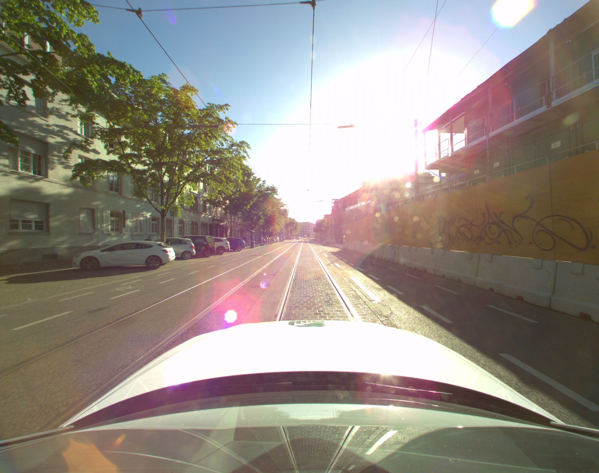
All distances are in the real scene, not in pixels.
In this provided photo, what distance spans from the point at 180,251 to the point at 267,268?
29.1ft

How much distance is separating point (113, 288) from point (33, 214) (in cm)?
950

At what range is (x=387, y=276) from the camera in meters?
8.43

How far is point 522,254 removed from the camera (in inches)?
210

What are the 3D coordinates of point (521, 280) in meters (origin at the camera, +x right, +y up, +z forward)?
(5.15, -1.06, 5.31)

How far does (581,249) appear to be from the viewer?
4194 millimetres

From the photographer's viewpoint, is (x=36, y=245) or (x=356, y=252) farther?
(x=356, y=252)

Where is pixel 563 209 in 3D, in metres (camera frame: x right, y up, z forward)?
(5.15, 0.51, 4.44)

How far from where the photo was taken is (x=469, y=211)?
6.93 m

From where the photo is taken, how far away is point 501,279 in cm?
583

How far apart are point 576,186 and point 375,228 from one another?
11.9m

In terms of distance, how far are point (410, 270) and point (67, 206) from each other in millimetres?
19213

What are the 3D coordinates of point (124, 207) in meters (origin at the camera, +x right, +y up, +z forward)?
(-13.98, 2.16, 17.50)

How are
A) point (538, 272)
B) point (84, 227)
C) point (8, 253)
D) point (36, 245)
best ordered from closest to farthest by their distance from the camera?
point (538, 272) → point (8, 253) → point (36, 245) → point (84, 227)

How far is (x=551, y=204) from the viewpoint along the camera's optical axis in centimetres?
466

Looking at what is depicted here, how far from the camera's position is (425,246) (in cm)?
959

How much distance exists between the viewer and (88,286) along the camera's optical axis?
25.4ft

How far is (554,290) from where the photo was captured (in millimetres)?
4599

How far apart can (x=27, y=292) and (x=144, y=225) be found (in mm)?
14102

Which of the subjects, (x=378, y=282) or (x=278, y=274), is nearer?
(x=378, y=282)

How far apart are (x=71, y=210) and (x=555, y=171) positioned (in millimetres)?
21019

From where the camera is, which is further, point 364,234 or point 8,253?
point 364,234

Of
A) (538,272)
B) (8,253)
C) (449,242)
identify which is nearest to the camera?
(538,272)
